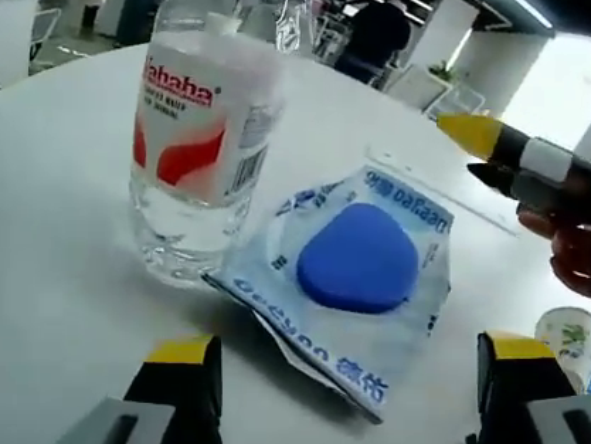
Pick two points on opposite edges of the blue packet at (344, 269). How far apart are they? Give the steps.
Actual size: about 12.8 cm
Endpoints: (270, 217), (431, 330)
Size in the image = sqrt((431 - 270)^2 + (330 - 217)^2) = 197 px
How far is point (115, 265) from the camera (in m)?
0.121
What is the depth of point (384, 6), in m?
1.850
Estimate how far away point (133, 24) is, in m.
2.126
